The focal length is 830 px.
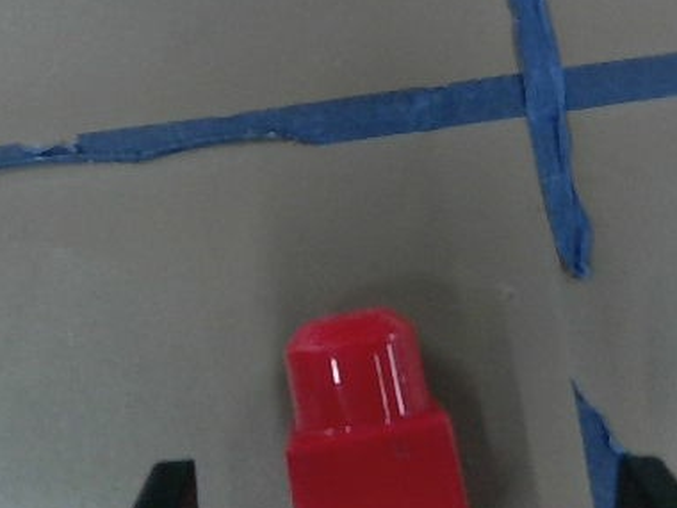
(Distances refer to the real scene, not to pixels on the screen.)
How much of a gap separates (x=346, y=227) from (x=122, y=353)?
57 millimetres

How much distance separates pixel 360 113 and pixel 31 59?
76 millimetres

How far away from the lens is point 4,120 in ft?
0.609

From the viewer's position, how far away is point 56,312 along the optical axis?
0.607ft

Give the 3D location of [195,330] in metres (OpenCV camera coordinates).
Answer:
(-0.032, 0.017, 0.185)

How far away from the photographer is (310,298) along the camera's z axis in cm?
18.6

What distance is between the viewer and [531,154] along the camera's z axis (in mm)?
186

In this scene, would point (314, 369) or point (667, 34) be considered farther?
point (667, 34)

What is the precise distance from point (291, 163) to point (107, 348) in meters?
0.058

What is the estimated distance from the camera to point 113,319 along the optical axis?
0.185 metres

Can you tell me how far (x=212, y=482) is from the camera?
0.607 feet

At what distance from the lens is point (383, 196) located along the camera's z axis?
186 mm

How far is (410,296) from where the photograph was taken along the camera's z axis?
18.6 cm

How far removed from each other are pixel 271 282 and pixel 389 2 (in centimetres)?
6.9

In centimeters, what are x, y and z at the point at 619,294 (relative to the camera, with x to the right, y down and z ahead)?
(6.3, 0.9, 18.6)

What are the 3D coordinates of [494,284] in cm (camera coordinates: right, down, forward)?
(3.5, 0.7, 18.6)

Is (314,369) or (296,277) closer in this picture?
(314,369)

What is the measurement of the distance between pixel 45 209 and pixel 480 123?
0.100m

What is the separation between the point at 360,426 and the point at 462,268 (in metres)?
0.047

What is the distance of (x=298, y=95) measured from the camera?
0.186 m
